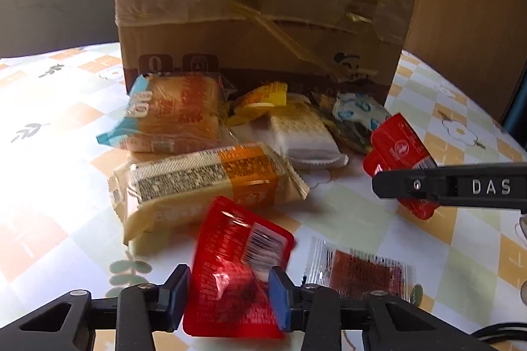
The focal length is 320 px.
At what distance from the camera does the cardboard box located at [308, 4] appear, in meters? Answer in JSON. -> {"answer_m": 0.214}
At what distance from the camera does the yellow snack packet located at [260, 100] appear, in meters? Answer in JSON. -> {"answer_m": 0.240}
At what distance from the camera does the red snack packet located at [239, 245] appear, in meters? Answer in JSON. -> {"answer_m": 0.144}
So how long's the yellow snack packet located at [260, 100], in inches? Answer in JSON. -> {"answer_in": 1.9}
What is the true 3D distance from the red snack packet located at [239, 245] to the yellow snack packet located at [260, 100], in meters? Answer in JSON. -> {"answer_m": 0.138}
